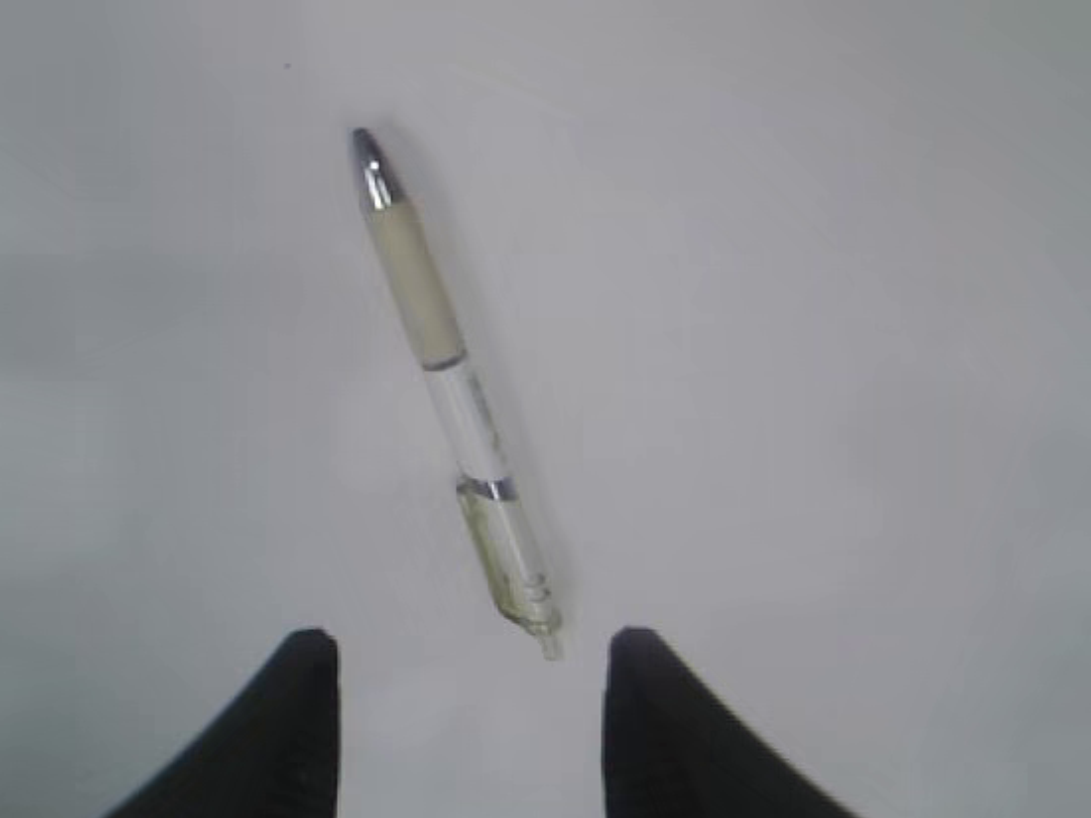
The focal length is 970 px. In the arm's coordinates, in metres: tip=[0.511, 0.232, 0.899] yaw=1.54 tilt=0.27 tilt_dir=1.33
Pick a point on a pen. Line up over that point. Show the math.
Pen: at (451, 388)
Going straight down, the gripper lands at: (330, 365)
Gap right in the picture ≈ 0.027 m
Gap up in the picture ≈ -0.005 m
Picture right, in the arm's axes = (cos(yaw), sin(yaw)) = (cos(1.54), sin(1.54)) = (0.031, 1.000)
Picture up, in the arm's axes = (-sin(yaw), cos(yaw)) = (-1.000, 0.031)
Move = gap right * picture right + gap up * picture up = 0.027 * (0.031, 1.000) + (-0.005) * (-1.000, 0.031) = (0.006, 0.027) m
Goal = tip + move = (0.511, 0.232) + (0.006, 0.027) = (0.517, 0.259) m
Distance to move = sqrt(0.006^2 + 0.027^2) = 0.028 m
Already lined up (within 0.02 m)? 0.028 >= 0.02, so no
